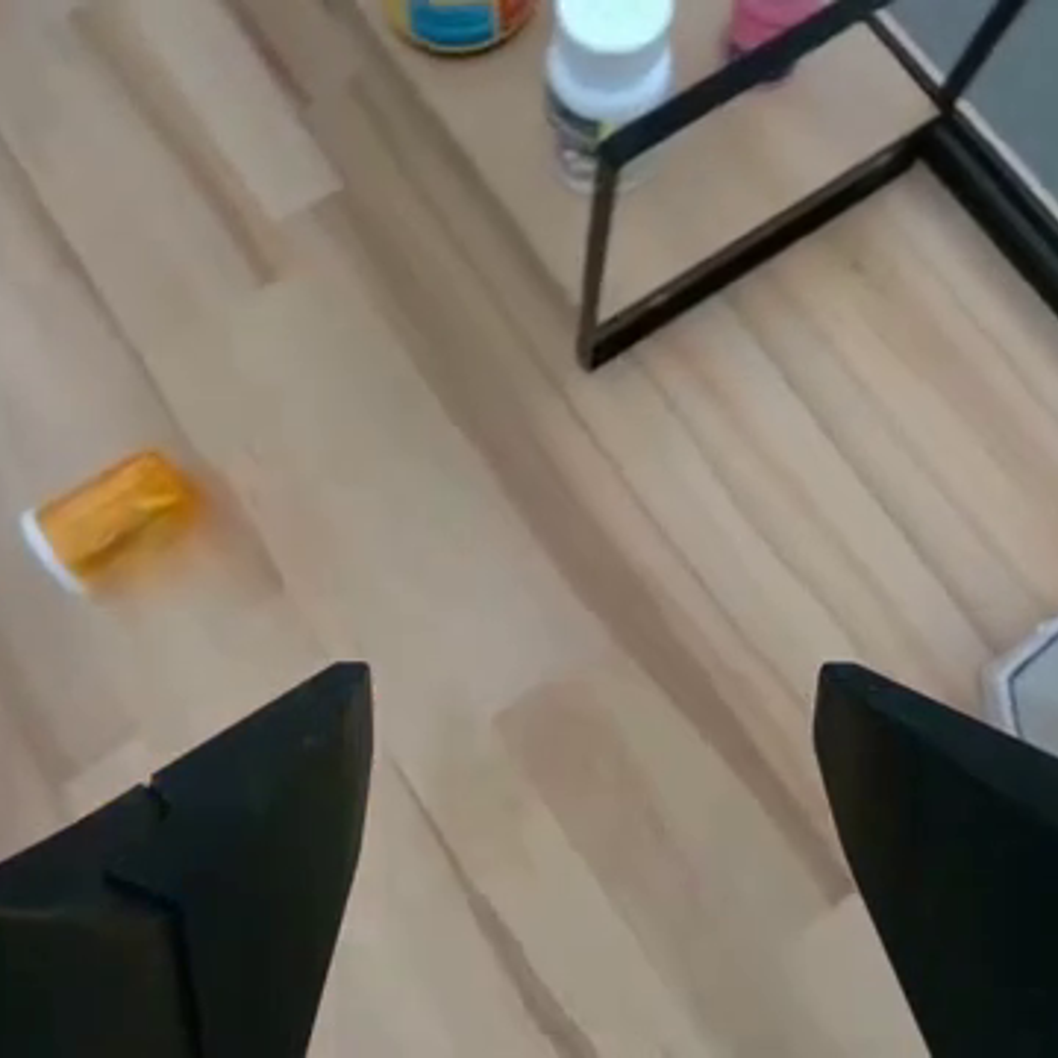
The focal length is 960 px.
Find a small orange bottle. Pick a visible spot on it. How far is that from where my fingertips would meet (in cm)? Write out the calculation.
Where the fingertips would meet: at (606, 698), depth ≈ 10.9 cm
Small orange bottle: at (121, 515), depth ≈ 42.7 cm
Ahead = object depth - fingertip depth = 42.7 - 10.9 = 31.8 cm
Right of the fingertips ≈ -18.6 cm
Down from the fingertips ≈ -2.7 cm
Straight-line distance = √(ahead² + right² + down²) = √(31.8² + (-18.6)² + (-2.7)²) = 36.9 cm
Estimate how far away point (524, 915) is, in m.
0.420
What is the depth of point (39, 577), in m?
0.457
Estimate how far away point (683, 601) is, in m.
0.447
